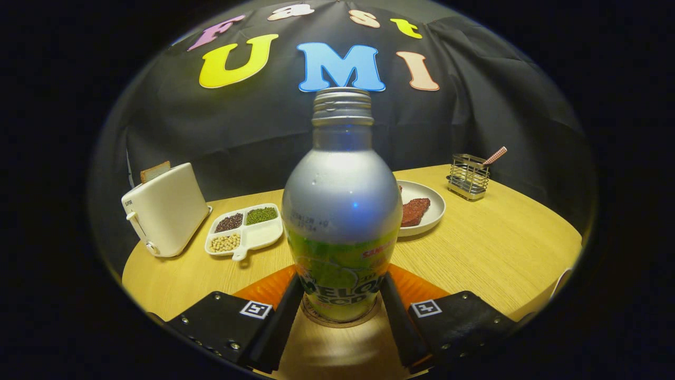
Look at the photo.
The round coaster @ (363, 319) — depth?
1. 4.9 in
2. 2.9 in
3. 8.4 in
1. 4.9 in

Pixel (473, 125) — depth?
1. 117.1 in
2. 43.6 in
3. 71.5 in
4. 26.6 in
4. 26.6 in

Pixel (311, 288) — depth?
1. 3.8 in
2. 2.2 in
1. 3.8 in

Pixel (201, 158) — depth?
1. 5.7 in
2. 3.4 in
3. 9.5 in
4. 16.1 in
4. 16.1 in

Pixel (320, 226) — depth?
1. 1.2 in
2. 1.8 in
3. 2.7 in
3. 2.7 in

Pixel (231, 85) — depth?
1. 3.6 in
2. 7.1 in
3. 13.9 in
3. 13.9 in

